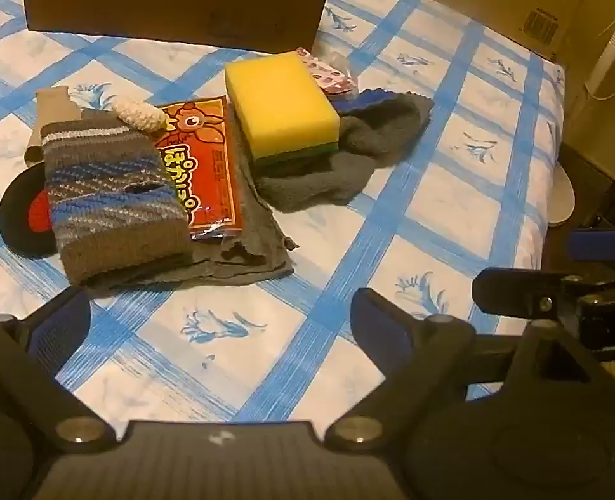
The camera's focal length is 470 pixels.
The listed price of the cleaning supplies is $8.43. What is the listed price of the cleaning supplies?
$8.43

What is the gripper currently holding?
Nothing

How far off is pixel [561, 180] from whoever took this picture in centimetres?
The camera is separated from pixel [561, 180] by 118.5 centimeters.

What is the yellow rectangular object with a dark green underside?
It is a sponge.

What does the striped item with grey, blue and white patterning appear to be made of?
It appears to be made of knitted fabric.

